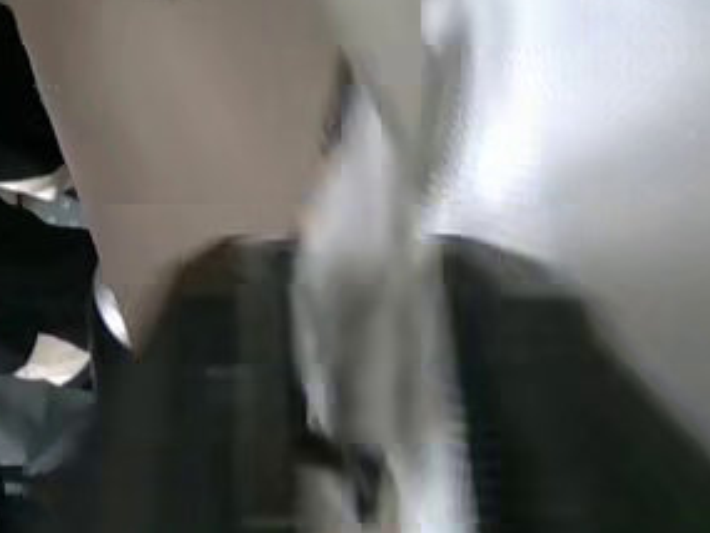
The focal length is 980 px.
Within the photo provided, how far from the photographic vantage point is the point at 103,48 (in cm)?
26.7

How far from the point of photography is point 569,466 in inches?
2.73

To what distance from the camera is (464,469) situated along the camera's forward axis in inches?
2.76

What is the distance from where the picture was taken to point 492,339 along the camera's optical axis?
7.8 centimetres

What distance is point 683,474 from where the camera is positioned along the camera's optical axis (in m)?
0.070

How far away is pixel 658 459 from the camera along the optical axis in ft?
0.231

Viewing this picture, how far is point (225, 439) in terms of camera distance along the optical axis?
68mm

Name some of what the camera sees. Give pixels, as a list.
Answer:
- white strap (377, 312)

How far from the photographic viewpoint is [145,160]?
0.829ft

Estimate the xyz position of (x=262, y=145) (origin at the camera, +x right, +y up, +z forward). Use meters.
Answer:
(-0.022, 0.028, 0.226)
